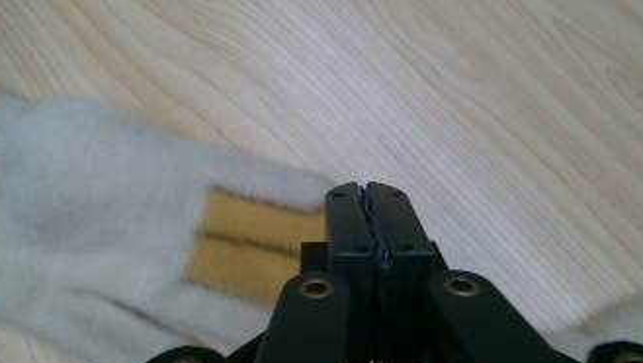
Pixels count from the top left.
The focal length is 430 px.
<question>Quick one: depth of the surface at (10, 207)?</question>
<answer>17.1 cm</answer>
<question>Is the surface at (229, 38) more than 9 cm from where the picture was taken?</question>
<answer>yep</answer>
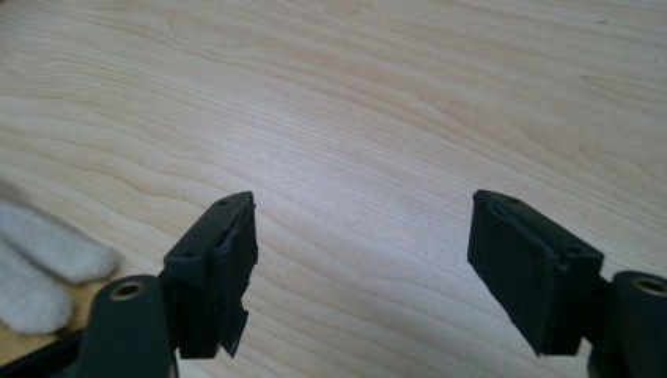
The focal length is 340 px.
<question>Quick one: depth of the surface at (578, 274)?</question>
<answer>6.4 cm</answer>
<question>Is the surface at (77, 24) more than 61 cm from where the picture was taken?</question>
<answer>nope</answer>
